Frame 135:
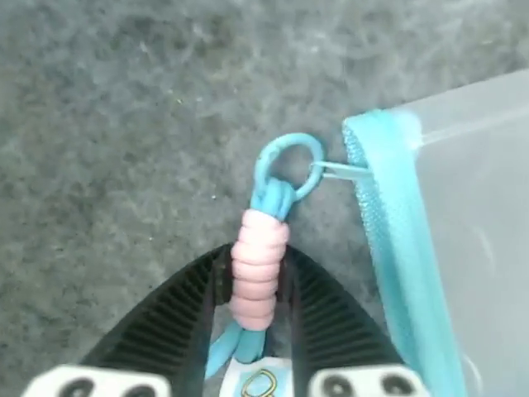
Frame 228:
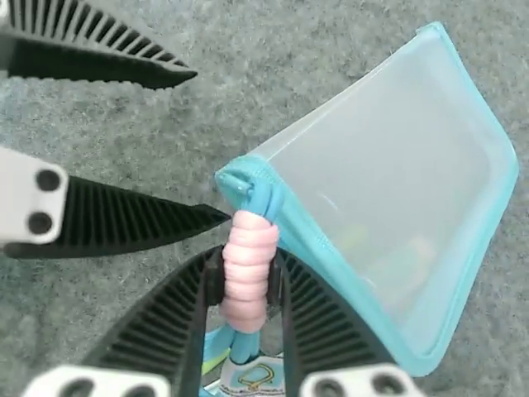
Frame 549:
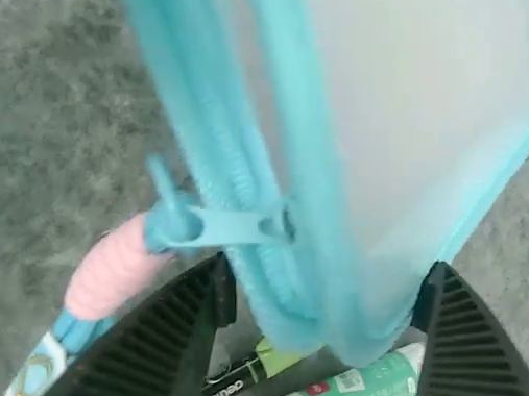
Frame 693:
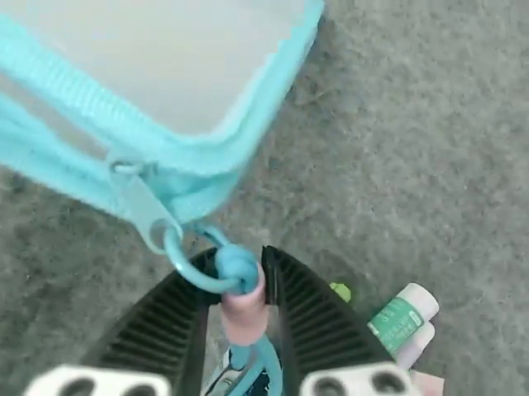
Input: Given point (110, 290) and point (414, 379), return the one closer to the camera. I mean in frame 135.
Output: point (414, 379)
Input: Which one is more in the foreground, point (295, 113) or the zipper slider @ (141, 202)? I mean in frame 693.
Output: zipper slider @ (141, 202)
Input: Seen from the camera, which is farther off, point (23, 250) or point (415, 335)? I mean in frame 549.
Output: point (415, 335)
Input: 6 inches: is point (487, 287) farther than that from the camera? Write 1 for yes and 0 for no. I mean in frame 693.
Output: 1
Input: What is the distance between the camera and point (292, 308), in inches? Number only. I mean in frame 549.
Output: 4.7
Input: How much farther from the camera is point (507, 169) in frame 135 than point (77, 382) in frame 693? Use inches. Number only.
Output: 2.1
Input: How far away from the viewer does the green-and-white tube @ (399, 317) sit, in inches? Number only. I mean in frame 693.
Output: 7.5
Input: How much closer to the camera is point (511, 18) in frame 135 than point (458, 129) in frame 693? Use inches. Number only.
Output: 5.1
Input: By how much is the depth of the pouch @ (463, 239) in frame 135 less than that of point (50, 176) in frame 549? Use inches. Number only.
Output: 1.5
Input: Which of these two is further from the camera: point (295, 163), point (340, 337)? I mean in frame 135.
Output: point (295, 163)
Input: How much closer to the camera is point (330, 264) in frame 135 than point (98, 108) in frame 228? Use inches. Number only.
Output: 4.6
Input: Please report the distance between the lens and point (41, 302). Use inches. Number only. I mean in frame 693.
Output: 7.4
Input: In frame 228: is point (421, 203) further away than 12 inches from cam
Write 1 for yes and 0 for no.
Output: 0
